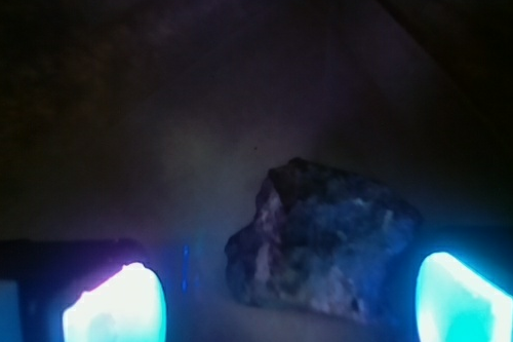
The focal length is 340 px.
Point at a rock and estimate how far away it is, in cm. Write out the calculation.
Pixel: (324, 235)
Edges: (293, 308), (348, 172)
Apparent size = sqrt((348 - 293)^2 + (308 - 172)^2) = 147 px
Actual size ≈ 2.7 cm
Depth = focal length * actual size / apparent size = 340 * 2.7 / 147 = 6.2 cm
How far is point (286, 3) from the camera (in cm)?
9.4
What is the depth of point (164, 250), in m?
0.082
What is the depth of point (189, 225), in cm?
8.4
